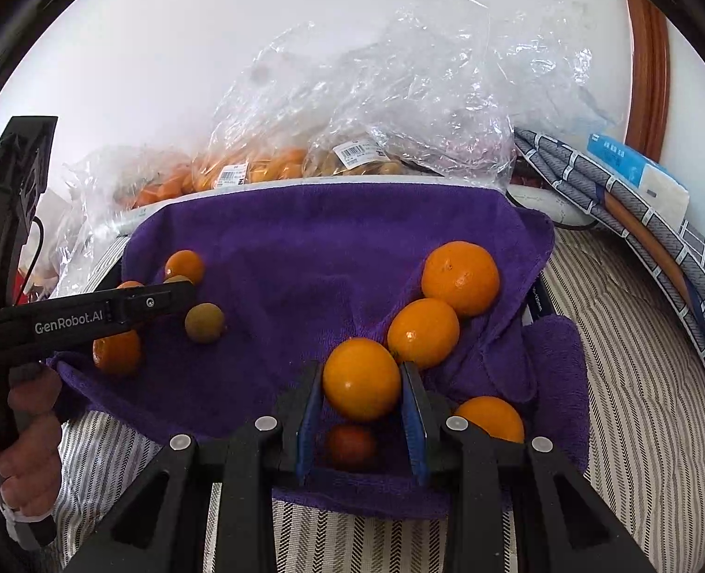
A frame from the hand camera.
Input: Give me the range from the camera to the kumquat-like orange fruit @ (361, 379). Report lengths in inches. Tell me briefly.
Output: The estimated depth of the kumquat-like orange fruit @ (361, 379) from the camera is 4.0 inches.
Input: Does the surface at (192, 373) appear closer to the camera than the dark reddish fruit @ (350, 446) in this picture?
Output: No
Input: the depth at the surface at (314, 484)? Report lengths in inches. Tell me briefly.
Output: The surface at (314, 484) appears at a camera distance of 3.0 inches.
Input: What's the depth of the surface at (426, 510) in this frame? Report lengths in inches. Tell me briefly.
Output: From where the picture was taken, the surface at (426, 510) is about 2.8 inches away.
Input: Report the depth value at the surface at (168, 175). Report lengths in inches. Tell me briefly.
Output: The surface at (168, 175) has a depth from the camera of 13.6 inches.
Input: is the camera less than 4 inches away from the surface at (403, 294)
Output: No
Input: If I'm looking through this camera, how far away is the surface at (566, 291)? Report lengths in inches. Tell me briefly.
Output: Seen from the camera, the surface at (566, 291) lies at a depth of 6.5 inches.
